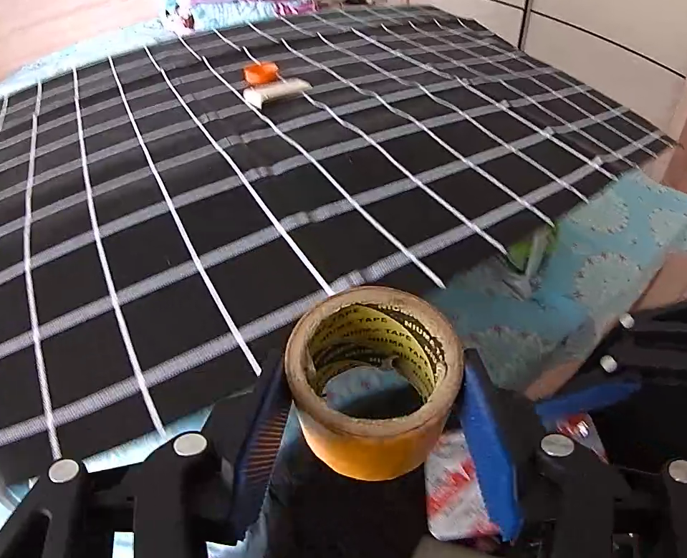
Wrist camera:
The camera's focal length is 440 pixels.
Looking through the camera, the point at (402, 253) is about 9in away.
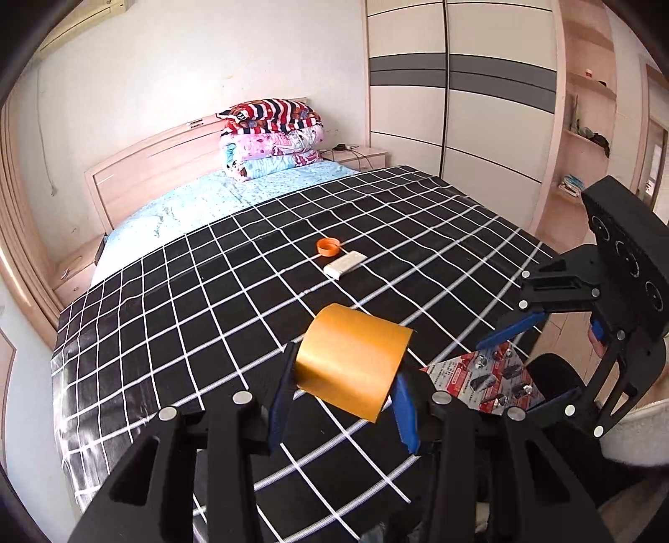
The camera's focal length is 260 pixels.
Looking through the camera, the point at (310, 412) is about 8in away.
